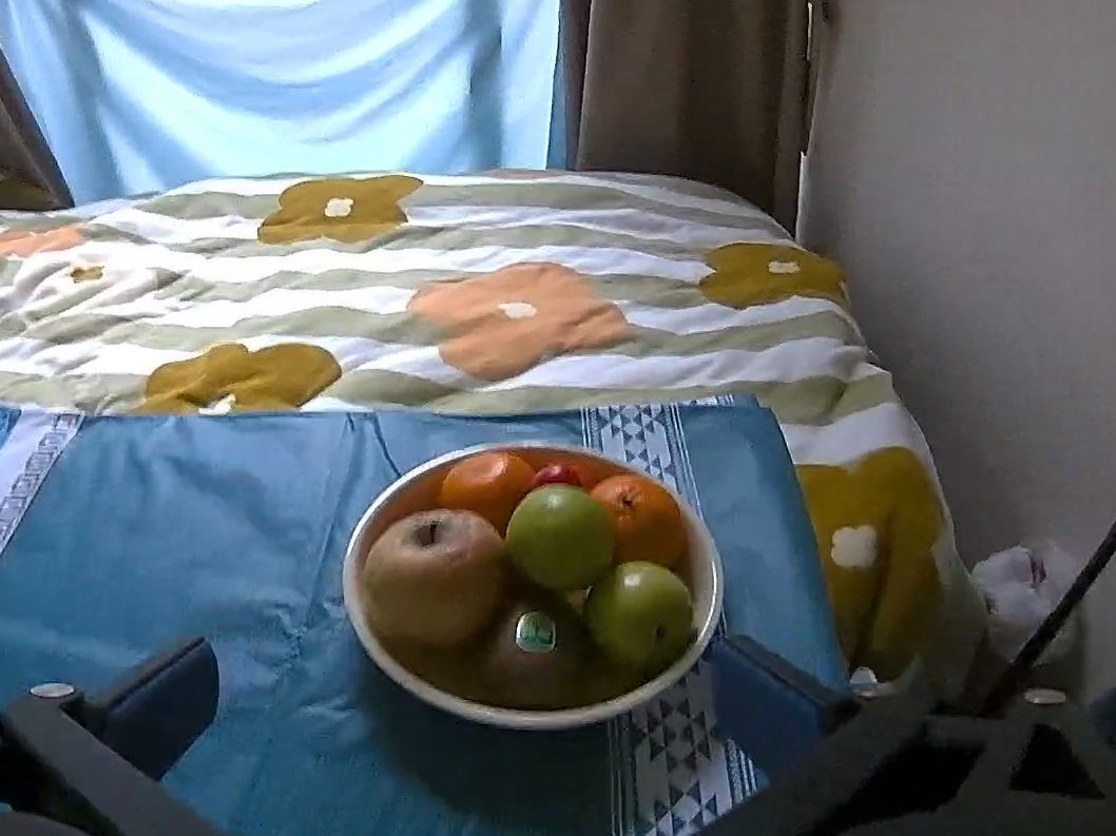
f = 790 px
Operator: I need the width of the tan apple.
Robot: 7.4 centimeters
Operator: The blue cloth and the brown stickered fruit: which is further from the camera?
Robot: the blue cloth
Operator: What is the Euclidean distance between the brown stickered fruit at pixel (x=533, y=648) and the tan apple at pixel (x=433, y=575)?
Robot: 5.9 centimeters
